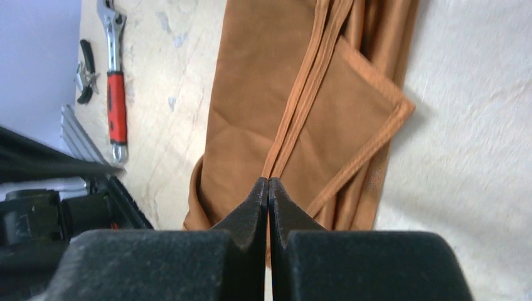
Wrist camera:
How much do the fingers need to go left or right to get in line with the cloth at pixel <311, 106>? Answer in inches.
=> right: 1.2 inches
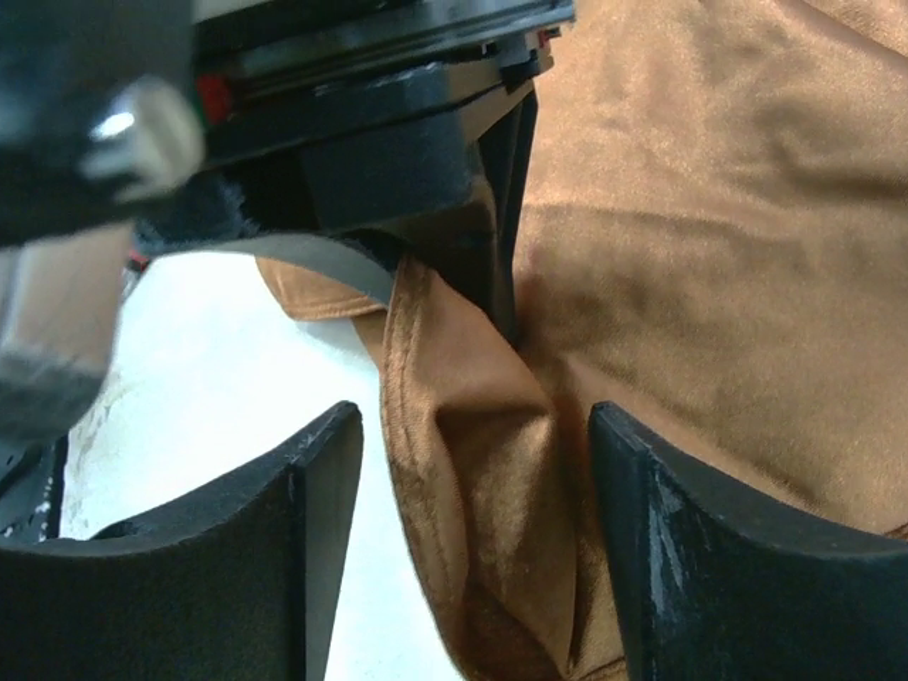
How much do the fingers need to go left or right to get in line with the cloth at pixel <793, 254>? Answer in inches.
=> right: 3.2 inches
